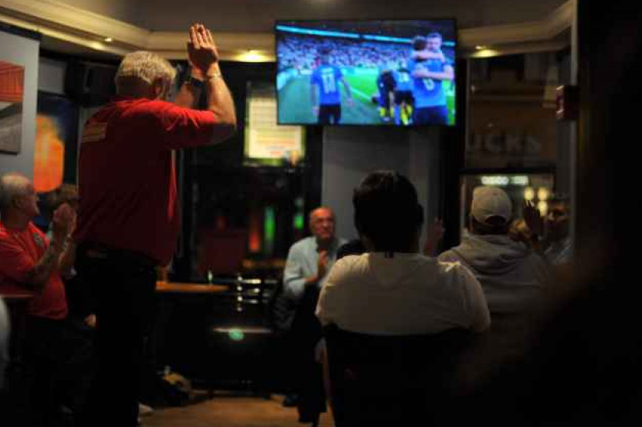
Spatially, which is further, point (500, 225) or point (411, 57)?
point (411, 57)

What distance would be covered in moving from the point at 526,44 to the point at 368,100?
3.87ft

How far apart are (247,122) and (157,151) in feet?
15.5

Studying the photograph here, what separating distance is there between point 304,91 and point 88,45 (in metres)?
1.56

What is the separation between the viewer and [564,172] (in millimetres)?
7027

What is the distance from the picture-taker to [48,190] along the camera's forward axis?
7.38 metres

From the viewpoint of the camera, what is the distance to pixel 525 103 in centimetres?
727

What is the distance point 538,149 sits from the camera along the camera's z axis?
7247 millimetres

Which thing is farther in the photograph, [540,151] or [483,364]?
[540,151]

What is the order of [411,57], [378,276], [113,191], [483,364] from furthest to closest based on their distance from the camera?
[411,57] > [113,191] > [378,276] > [483,364]

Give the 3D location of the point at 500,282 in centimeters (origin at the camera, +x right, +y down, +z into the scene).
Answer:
(66, 25, 373)

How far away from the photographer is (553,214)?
532 centimetres

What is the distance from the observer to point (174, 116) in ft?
10.8

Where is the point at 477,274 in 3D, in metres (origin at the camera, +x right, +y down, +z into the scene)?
(0.58, 0.23, 3.74)

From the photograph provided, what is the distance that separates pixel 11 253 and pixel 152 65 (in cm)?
228

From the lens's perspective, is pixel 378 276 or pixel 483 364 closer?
pixel 483 364

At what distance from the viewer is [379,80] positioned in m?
7.26

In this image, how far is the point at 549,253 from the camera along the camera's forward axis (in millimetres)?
4818

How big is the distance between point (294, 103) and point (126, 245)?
14.0 ft

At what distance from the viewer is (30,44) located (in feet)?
21.5

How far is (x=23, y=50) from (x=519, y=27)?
131 inches

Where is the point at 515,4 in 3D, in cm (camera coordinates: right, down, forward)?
(138, -148, 718)

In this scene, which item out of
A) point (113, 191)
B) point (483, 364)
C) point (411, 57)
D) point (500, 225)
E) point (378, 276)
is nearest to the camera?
point (483, 364)
